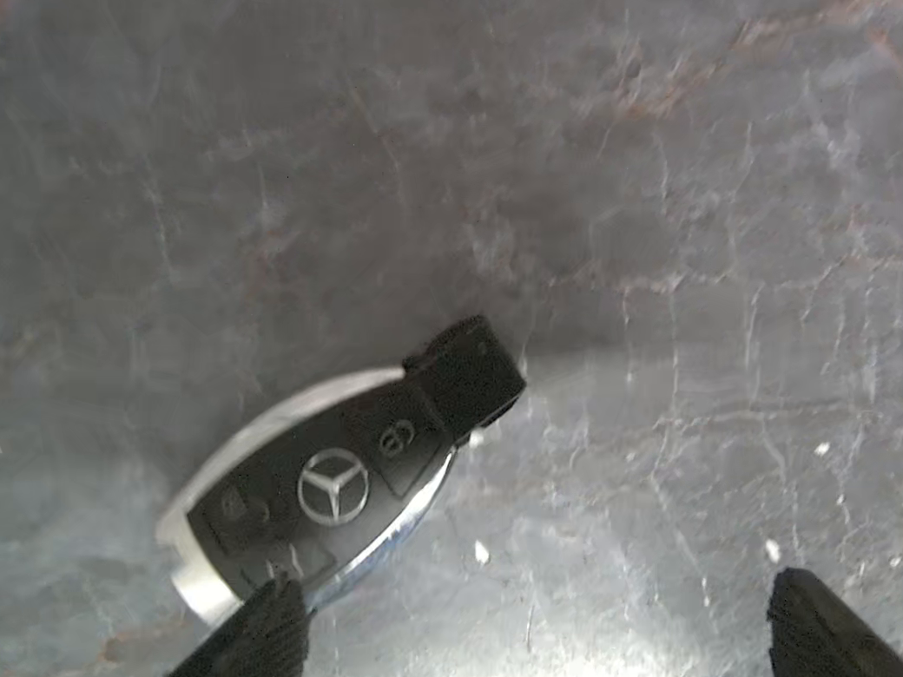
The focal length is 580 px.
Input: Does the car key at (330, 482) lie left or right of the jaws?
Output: left
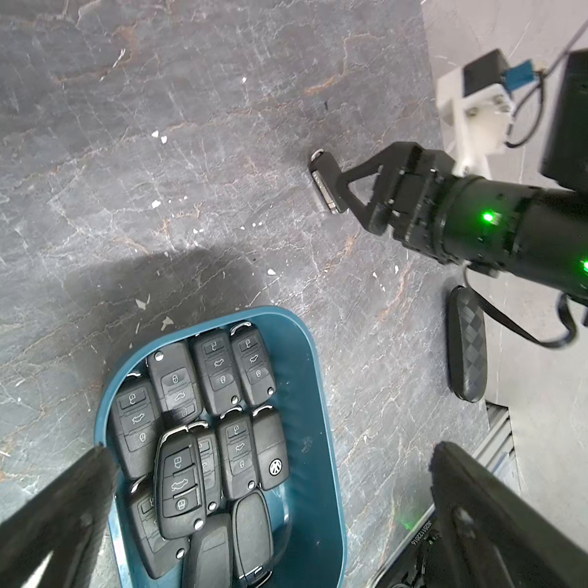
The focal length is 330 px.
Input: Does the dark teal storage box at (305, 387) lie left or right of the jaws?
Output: right
